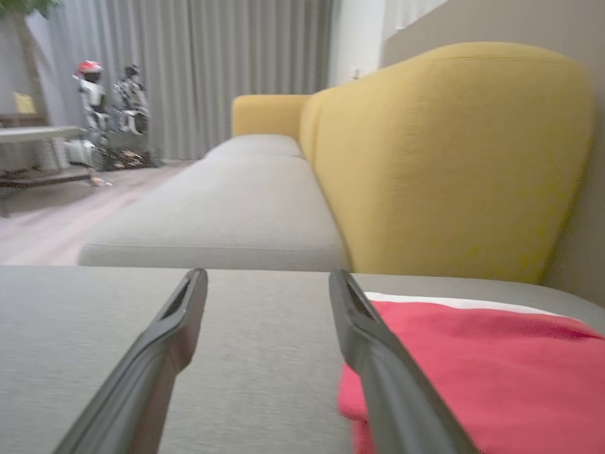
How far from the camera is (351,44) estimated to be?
7.689 ft

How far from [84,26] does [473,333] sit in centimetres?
435.4

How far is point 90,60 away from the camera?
3.067 metres

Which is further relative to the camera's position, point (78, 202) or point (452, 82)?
point (78, 202)

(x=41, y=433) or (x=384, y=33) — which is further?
(x=384, y=33)

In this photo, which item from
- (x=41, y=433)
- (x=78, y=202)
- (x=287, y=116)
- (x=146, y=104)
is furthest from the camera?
(x=146, y=104)

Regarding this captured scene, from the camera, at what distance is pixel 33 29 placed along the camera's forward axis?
9.212ft

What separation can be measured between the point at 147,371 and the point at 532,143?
0.575 meters

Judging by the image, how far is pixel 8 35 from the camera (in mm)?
2552

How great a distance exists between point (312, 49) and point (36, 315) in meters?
3.669

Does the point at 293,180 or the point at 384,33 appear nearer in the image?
the point at 293,180

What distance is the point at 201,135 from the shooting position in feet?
11.740

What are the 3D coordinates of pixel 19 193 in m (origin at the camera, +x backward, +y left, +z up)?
(-2.050, 2.087, 0.258)

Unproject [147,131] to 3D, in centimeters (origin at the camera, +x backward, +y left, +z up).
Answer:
(-320.8, 164.2, 102.1)

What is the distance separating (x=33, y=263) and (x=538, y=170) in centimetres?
159.1

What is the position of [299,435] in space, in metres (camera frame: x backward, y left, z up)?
(-0.193, 0.002, -0.136)

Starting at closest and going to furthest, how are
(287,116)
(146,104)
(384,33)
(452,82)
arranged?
(452,82) < (384,33) < (287,116) < (146,104)

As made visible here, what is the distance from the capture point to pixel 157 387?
6.4 cm

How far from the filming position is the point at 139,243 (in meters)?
0.576

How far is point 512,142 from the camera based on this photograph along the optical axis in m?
0.483

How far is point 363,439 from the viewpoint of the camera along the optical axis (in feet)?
0.550

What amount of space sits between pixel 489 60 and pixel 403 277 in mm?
323

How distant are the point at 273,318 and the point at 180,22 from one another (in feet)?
12.558
